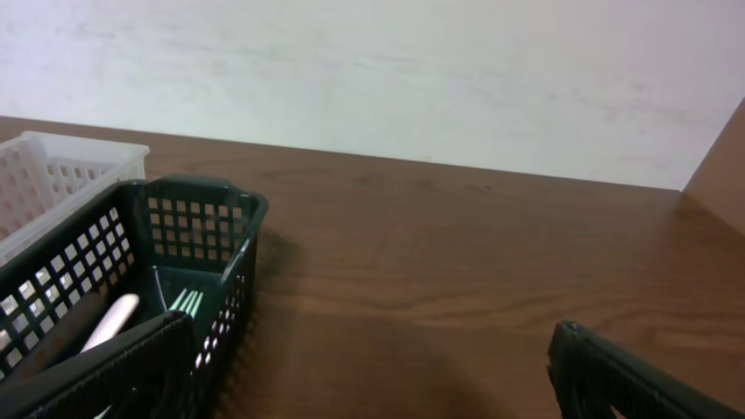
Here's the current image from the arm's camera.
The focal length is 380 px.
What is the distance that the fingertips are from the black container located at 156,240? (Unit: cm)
29.8
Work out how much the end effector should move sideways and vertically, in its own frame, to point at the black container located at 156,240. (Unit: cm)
left 18.7 / down 9.1
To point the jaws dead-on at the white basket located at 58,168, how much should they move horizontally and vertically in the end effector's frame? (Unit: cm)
left 30.0 / down 4.3
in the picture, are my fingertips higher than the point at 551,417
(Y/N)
Y
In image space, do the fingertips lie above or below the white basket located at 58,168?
below
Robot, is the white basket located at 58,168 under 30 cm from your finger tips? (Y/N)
N
